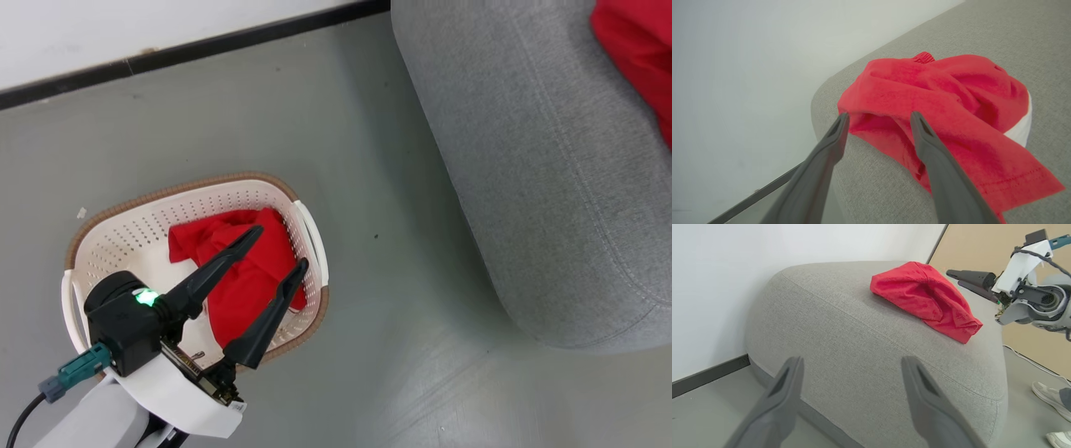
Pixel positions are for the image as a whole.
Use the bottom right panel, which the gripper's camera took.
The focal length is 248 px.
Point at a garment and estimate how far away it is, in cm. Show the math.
Position in the image: (926, 298)
Edges: (887, 271), (981, 326)
Size in pixels = sqrt((981 - 887)^2 + (326 - 271)^2) = 109 px
Real size: about 20.3 cm
Distance from the camera = focal length * real size / size in pixels = 248 * 20.3 / 109 = 46.2 cm
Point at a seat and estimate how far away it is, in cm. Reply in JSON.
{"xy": [862, 345], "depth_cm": 43.8}
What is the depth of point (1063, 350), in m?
1.595
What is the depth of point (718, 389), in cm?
60.9
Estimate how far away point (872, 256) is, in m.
0.994
